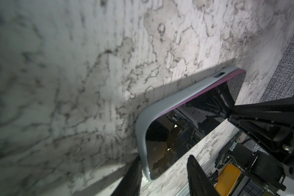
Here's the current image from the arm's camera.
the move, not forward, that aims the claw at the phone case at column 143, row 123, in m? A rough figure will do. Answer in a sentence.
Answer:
In the wrist camera view, aligning the jaws with the phone case at column 143, row 123 takes a move of 0.01 metres left and 0.04 metres up.
